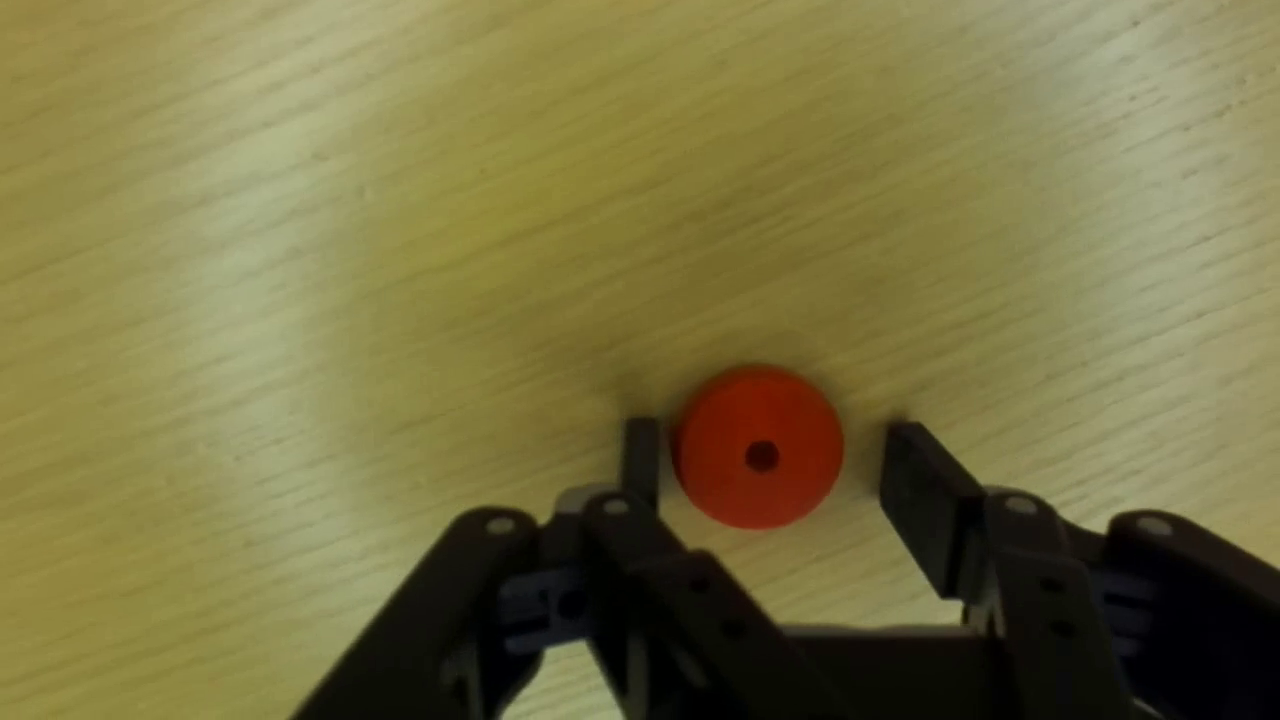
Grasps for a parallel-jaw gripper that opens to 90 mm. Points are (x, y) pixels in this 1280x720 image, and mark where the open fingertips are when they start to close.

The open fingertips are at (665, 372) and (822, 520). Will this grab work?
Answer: Yes

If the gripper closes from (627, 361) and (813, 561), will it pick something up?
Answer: Yes

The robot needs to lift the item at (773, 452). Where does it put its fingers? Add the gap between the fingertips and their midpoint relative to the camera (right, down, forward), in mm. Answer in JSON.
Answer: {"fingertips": [[637, 493], [875, 387]], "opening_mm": 59, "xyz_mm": [25, 17, 166]}

